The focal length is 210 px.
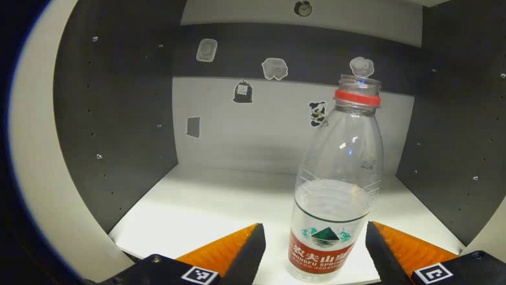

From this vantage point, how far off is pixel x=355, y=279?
16.2 cm
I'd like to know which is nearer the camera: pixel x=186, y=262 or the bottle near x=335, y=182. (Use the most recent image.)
pixel x=186, y=262
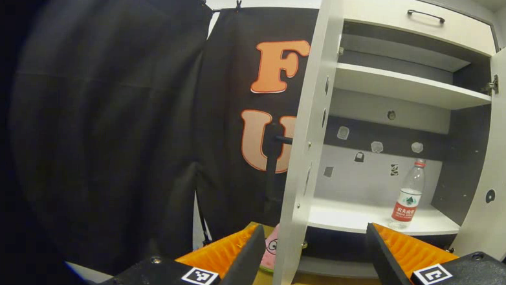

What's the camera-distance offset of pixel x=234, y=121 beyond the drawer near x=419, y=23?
70.2 cm
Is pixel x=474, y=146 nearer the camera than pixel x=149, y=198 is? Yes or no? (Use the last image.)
yes
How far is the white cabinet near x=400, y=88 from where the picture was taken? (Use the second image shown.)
47.4 cm
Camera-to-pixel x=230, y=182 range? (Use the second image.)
107.1 cm
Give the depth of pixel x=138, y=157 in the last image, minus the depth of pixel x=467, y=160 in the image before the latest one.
58.9 cm
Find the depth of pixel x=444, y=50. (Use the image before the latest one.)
20.1 cm
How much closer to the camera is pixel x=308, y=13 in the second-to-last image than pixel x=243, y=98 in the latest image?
72.3 cm
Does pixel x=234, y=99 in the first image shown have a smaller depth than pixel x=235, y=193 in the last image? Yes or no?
yes
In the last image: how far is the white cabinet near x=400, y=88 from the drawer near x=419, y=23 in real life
24.0 cm
